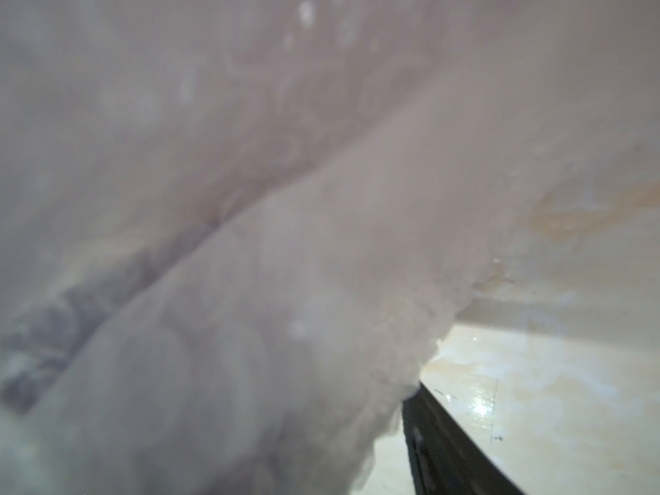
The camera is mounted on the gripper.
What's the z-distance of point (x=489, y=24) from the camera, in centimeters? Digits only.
7.2
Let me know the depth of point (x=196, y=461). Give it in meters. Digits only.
0.067
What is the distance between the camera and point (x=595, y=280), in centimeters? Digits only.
9.2
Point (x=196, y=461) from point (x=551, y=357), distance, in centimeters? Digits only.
12.1
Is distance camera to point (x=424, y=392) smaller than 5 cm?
no
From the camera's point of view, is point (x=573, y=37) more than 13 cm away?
no
